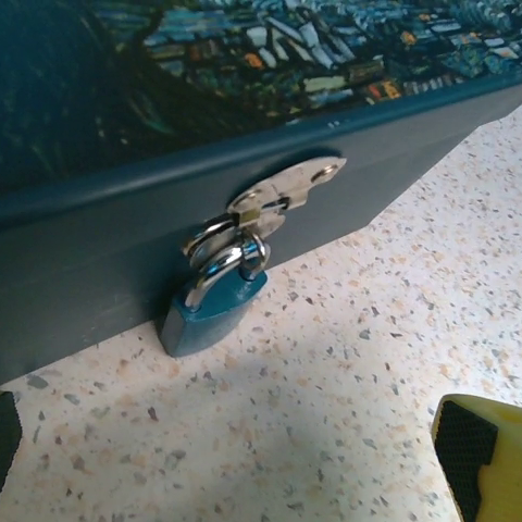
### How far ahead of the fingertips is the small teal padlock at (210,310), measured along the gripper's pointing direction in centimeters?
1.2cm.

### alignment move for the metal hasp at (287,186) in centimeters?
Right: 1.0cm and up: 5.3cm.

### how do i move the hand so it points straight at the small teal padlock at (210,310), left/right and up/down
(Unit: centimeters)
Left: 0.3cm and up: 2.0cm.

